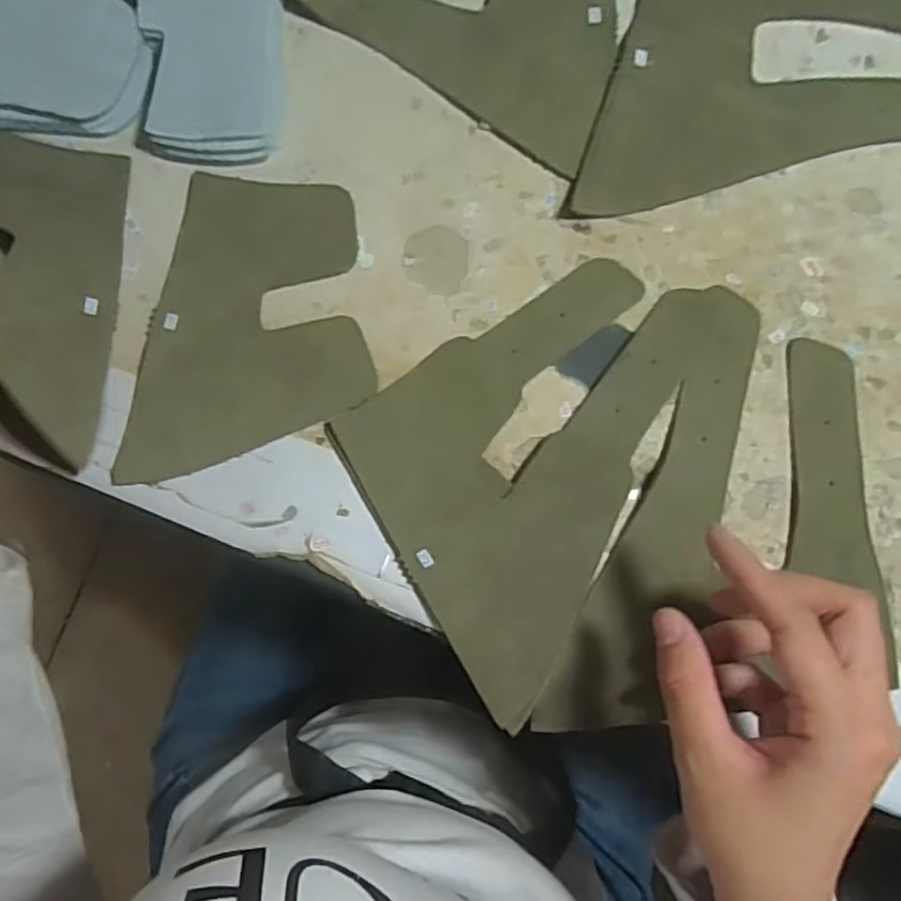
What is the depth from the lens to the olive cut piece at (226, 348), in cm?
32.8
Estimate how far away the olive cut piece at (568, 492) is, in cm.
31.8
